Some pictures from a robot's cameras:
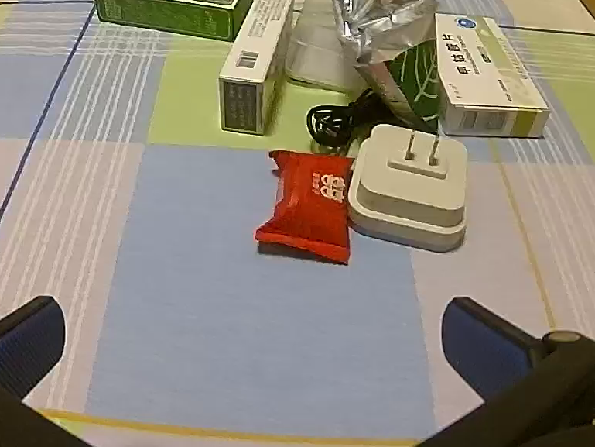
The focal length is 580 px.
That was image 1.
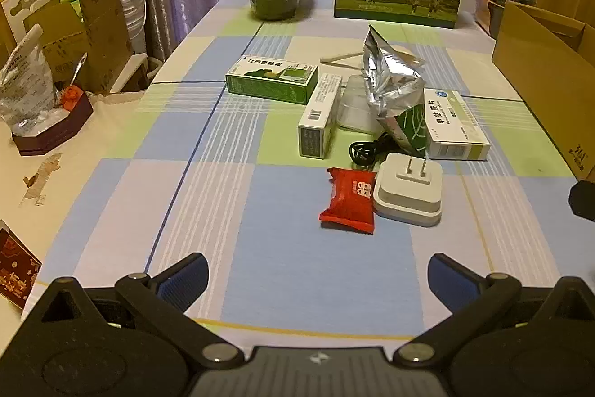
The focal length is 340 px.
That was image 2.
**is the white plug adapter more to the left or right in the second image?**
Right

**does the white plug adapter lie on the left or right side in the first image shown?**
Right

